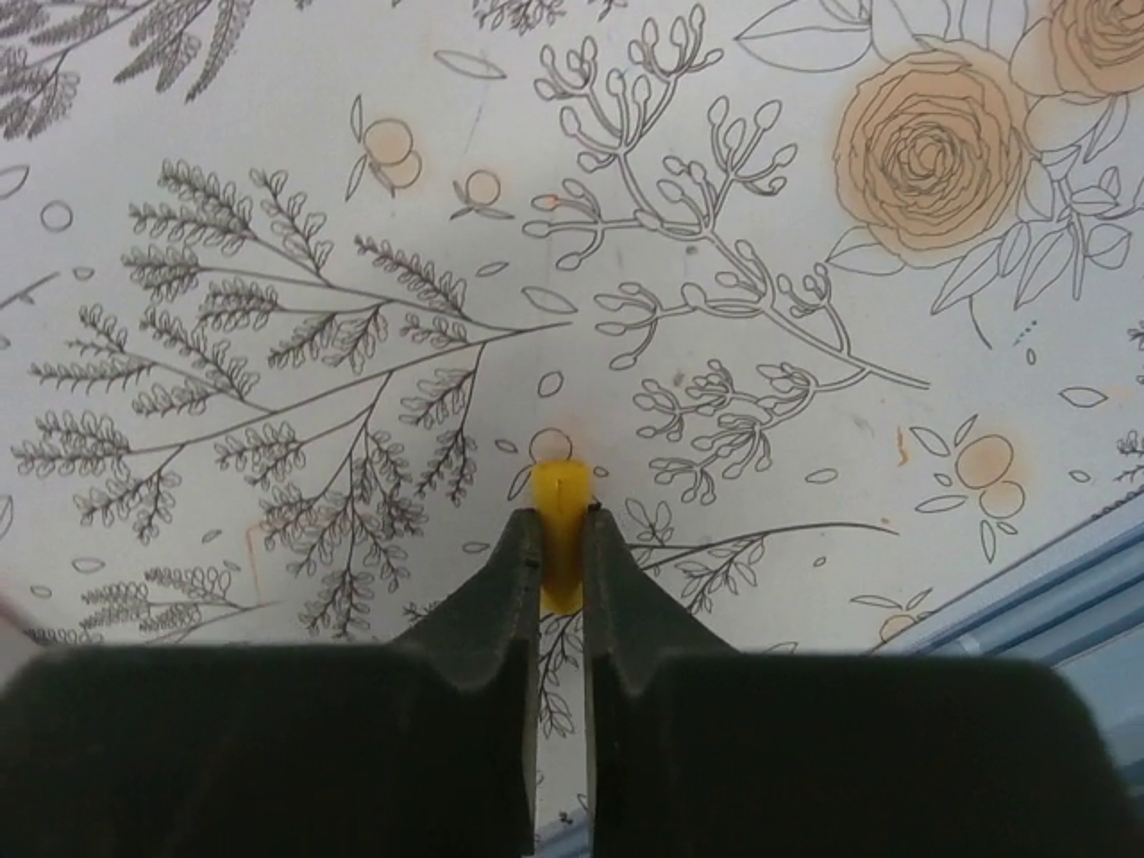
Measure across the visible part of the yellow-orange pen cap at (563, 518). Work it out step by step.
Real span ≈ 3.3 cm
Endpoints: (559, 462), (571, 611)
Span in pixels = sqrt((571 - 559)^2 + (611 - 462)^2) = 149 px
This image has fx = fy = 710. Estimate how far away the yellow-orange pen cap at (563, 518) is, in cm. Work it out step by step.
Depth = focal length * real span / span in pixels = 710 * 3.3 / 149 = 15.7 cm
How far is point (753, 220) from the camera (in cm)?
14.1
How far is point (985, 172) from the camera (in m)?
0.139
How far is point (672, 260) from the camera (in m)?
0.143
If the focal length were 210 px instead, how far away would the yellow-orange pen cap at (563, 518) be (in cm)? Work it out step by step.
Depth = focal length * real span / span in pixels = 210 * 3.3 / 149 = 4.7 cm
